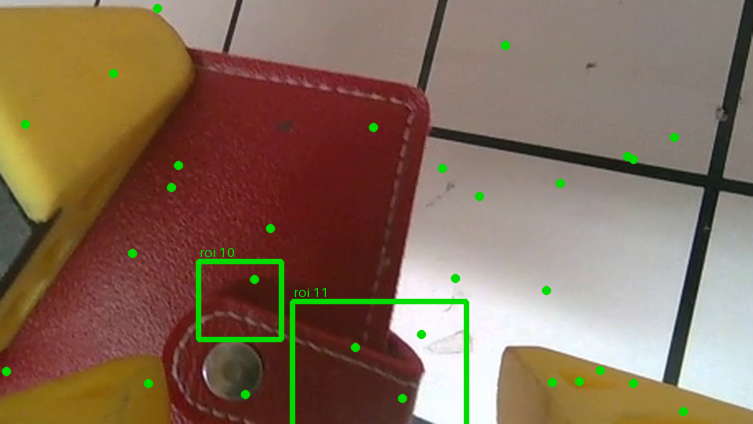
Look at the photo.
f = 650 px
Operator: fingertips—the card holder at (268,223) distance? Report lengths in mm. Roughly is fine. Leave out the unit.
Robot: 29
